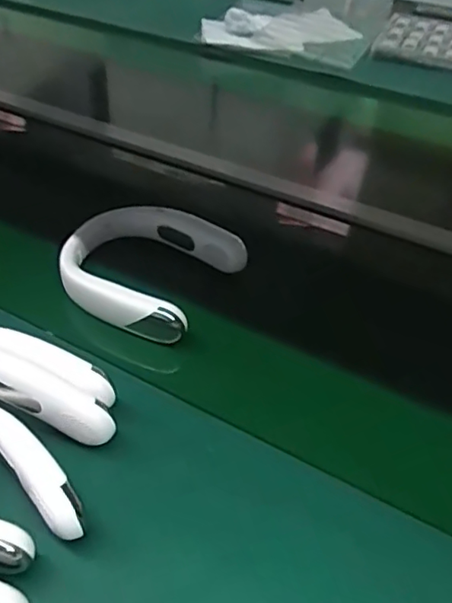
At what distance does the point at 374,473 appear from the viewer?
0.621 meters

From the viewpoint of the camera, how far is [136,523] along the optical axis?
504 mm

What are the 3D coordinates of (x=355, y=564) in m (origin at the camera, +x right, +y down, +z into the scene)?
(0.108, 0.220, 0.501)

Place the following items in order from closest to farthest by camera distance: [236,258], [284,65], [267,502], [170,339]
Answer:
1. [267,502]
2. [170,339]
3. [236,258]
4. [284,65]

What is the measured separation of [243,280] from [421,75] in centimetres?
63.9

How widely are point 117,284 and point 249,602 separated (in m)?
0.354

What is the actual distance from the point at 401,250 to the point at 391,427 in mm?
904

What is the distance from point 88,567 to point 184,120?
1.386 metres

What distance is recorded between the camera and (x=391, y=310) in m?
1.513

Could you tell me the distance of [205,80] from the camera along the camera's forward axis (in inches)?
56.83

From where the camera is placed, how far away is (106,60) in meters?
1.536

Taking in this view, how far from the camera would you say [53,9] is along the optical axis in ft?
4.832

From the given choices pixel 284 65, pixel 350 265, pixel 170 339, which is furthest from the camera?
pixel 350 265

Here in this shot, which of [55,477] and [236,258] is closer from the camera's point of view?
[55,477]

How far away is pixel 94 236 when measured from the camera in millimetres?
784

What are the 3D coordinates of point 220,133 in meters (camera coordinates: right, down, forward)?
(-0.018, -0.462, 1.644)

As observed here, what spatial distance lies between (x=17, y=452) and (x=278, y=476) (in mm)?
239

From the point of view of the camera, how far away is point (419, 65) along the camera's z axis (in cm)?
127.6

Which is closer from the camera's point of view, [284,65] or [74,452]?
[74,452]

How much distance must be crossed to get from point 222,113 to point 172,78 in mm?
155

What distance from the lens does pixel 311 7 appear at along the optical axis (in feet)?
5.160

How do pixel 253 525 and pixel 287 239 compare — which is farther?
pixel 287 239

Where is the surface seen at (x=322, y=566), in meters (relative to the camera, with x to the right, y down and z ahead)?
(0.080, 0.222, 0.498)
